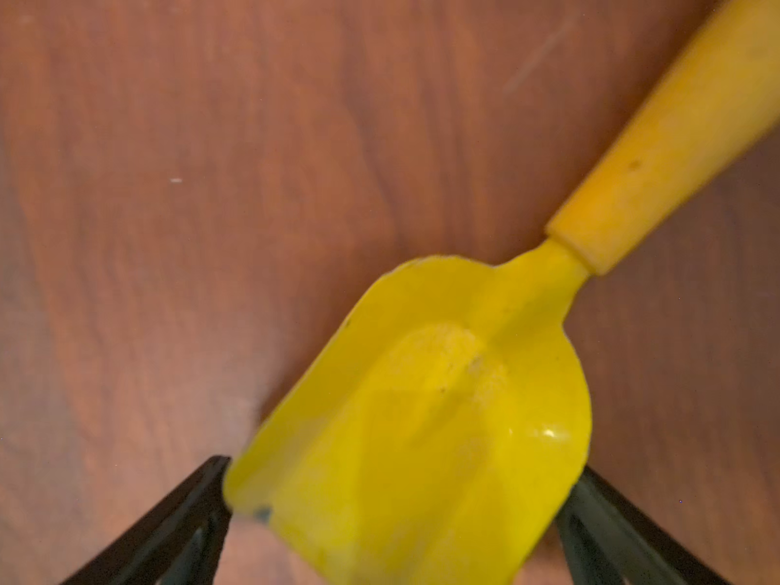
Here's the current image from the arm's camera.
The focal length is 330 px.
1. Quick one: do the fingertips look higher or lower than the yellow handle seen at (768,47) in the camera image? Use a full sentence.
In the camera image, the fingertips appear lower than the yellow handle seen at (768,47).
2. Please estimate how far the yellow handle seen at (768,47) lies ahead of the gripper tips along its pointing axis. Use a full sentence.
The approach depth from the fingertips to the yellow handle is about 0.018 m.
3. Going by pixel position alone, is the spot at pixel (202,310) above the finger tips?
Yes.
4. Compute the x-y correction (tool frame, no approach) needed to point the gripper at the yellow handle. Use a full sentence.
Centering the claw on the yellow handle means moving it 0.075 m to the right and 0.099 m up.
